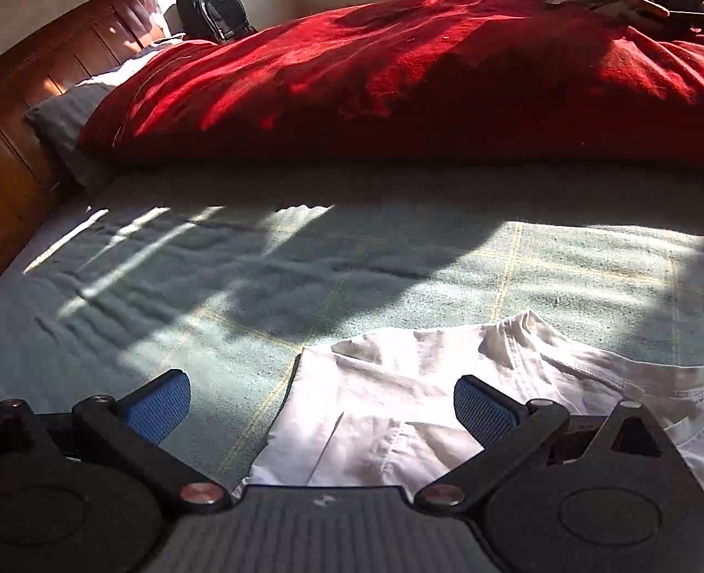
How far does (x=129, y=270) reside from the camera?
0.569m

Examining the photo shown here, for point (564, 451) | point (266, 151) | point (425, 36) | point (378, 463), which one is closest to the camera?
point (564, 451)

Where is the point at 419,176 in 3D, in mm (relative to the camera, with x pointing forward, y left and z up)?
(484, -83, 133)

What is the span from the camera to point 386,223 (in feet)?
1.462

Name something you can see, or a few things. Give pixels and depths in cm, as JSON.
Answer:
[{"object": "backpack", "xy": [211, 10], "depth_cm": 136.4}, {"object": "red duvet", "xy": [420, 78], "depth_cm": 45.6}]

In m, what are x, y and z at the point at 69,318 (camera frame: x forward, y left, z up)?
(0.538, 0.446, -0.053)

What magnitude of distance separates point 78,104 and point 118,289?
82.3cm

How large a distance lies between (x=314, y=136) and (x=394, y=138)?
0.122 metres

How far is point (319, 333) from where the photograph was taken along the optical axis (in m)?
0.370

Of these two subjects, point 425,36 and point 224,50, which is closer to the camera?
point 425,36

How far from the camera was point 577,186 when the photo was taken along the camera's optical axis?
1.258ft

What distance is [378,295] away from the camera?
0.379m

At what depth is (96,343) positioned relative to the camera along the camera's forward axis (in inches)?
18.61

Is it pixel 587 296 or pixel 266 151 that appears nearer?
pixel 587 296

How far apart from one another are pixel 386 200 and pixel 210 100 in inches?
17.20

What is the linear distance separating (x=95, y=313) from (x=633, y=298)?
0.657 meters

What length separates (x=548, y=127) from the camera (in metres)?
0.388

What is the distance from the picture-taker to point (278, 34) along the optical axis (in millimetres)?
815
